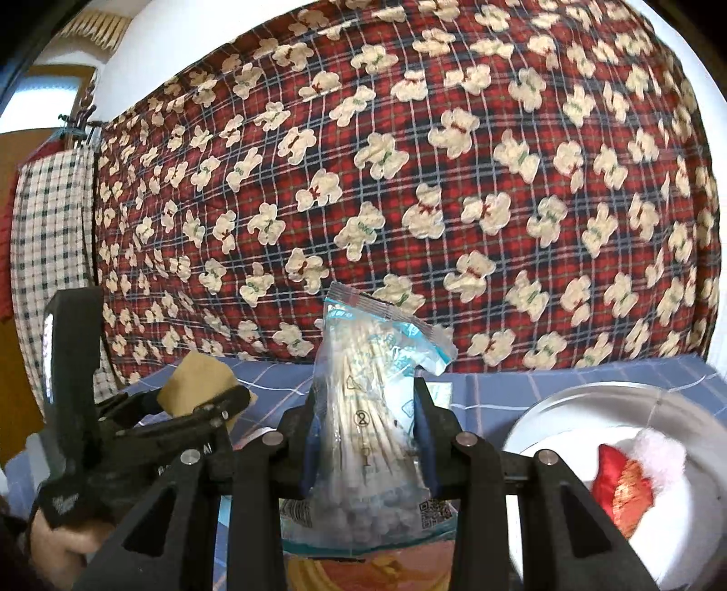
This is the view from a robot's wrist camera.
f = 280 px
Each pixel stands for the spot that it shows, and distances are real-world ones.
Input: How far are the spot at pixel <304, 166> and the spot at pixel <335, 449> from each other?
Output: Around 407 millimetres
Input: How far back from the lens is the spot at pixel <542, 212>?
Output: Around 326 millimetres
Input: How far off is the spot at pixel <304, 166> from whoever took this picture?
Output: Around 379 millimetres
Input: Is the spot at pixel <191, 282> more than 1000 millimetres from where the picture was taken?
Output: Nope
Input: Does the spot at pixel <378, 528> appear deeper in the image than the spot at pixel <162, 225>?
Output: Nope
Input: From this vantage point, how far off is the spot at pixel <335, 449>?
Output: Around 89 millimetres
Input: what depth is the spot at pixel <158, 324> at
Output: Around 625 millimetres
